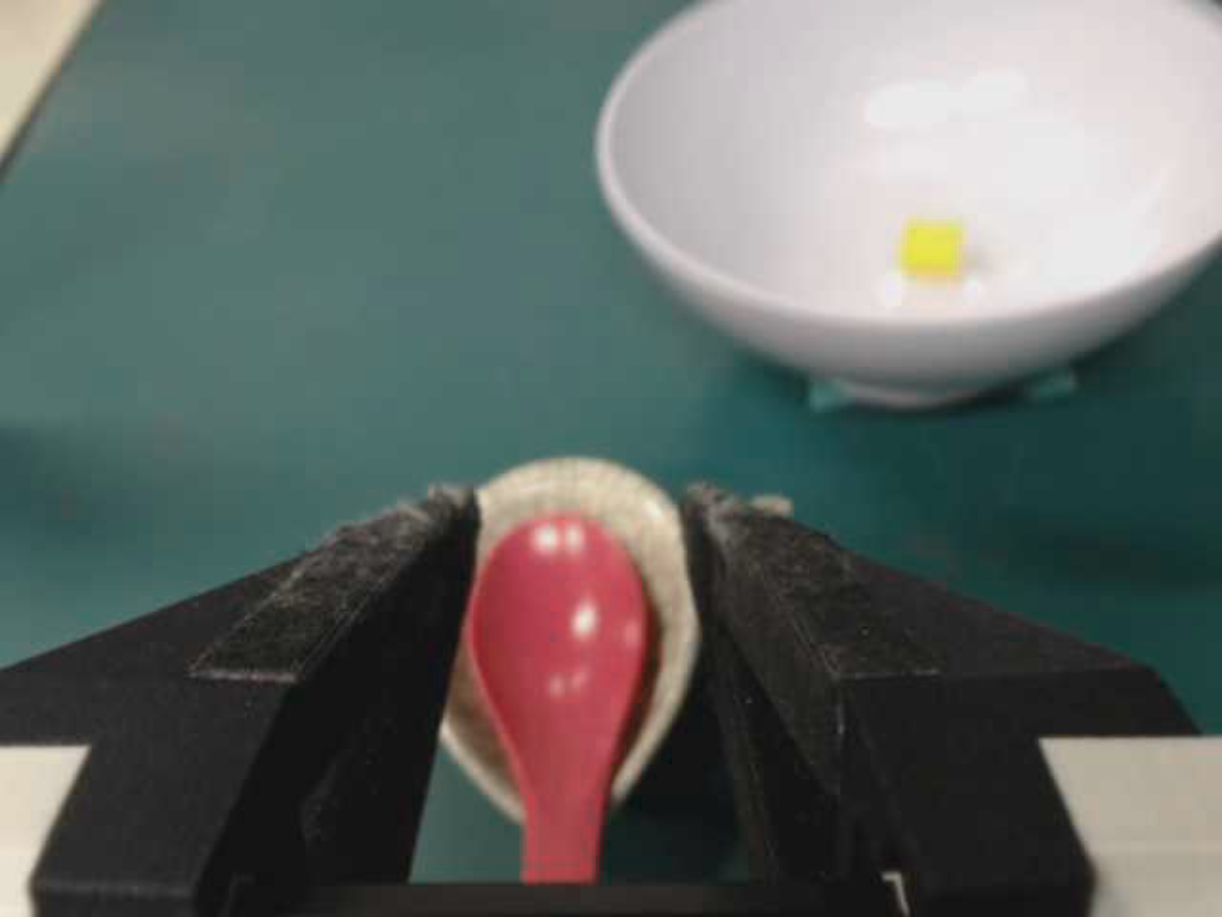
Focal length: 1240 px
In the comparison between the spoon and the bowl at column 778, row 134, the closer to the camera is the spoon.
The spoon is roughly 2.9 centimetres across.
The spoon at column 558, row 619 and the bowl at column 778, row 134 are 16.9 centimetres apart.
